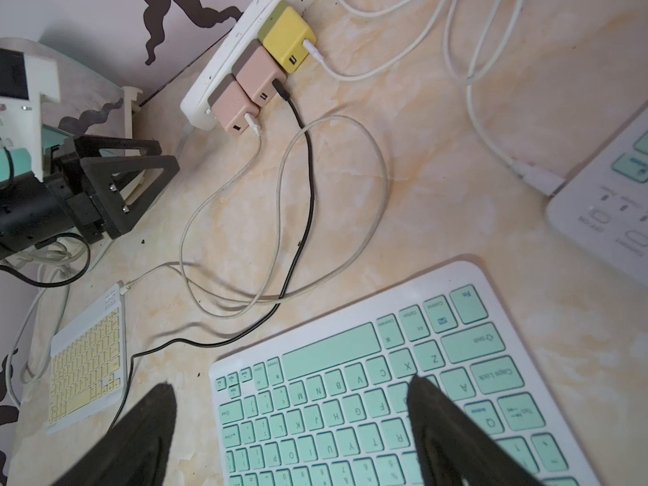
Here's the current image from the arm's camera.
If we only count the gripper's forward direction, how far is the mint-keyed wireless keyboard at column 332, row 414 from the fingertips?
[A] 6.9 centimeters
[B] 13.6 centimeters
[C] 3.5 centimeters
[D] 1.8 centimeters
A

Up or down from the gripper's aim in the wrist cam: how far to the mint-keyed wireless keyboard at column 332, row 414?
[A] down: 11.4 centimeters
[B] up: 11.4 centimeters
A

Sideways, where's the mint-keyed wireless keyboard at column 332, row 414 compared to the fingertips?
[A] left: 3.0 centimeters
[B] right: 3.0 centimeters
B

